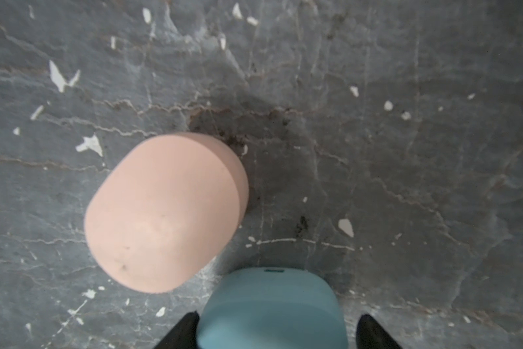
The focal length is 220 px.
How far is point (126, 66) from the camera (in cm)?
8.1
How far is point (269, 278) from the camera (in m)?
0.09
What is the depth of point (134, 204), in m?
0.07
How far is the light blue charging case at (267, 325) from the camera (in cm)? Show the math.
True size ≈ 5.6 cm
Edge pixels: (199, 322), (345, 329)
Size in pixels = √((345 − 199)² + (329 − 322)²) = 146 px
Depth = focal length × true size / size in pixels = 220 × 5.6 / 146 = 8.4 cm
